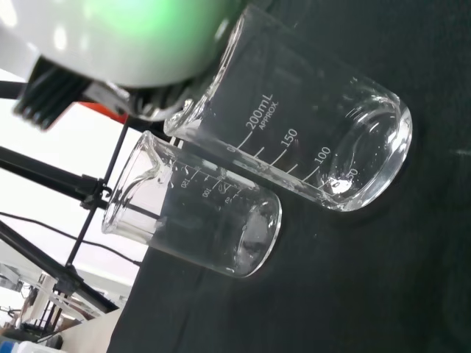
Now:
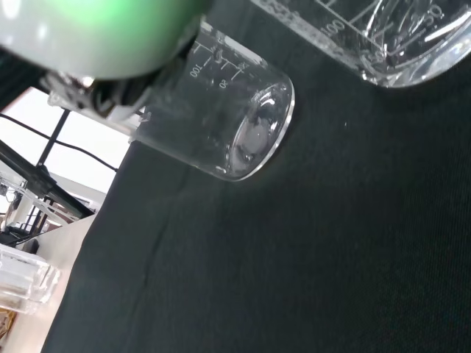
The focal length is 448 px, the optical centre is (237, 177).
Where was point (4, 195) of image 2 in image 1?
[20, 291]
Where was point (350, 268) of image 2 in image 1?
[323, 344]
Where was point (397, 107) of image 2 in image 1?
[347, 225]
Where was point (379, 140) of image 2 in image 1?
[337, 248]
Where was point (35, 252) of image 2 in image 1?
[60, 348]
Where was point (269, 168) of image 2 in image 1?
[267, 267]
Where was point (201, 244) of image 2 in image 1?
[218, 332]
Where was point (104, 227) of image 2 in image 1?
[131, 321]
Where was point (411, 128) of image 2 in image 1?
[356, 240]
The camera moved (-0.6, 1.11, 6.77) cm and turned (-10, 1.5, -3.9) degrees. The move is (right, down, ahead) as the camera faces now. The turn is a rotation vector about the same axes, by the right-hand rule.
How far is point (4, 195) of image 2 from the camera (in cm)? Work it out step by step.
Same point in image 1: (20, 291)
Lens distortion: small
Corrected for the turn = (20, 291) rotated by (10, -1.5, 3.9) degrees = (7, 196)
Shift in x = 7 - 4 = 3 px, too small to triangulate
Depth by eye ≈ 337.7 cm
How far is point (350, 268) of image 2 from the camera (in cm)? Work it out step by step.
Same point in image 1: (323, 344)
Lens distortion: small
Corrected for the turn = (323, 344) rotated by (10, -1.5, 3.9) degrees = (299, 264)
Shift in x = 299 - 350 = -51 px
Pixels from centre = 299 - 237 = 62 px
Depth = (focal length * move right - pixels from centre * move ahead) / shift = (448 * (-0.6) - 62 * 6.77) / (-51) = (-268.8 - 419.74) / (-51) = -688.54 / (-51) = 13.5 cm
